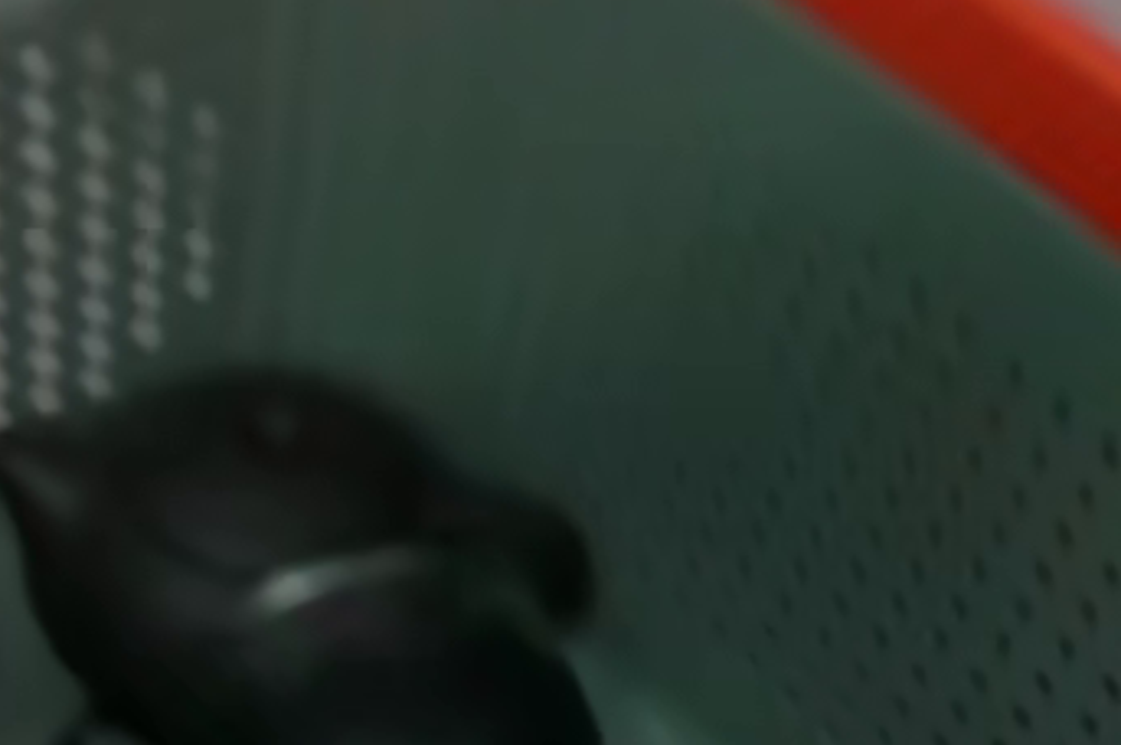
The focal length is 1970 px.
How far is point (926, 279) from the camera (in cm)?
31.6
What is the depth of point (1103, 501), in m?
0.31
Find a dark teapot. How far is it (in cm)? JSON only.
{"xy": [285, 599], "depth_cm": 33.1}
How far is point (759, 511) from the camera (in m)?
0.37
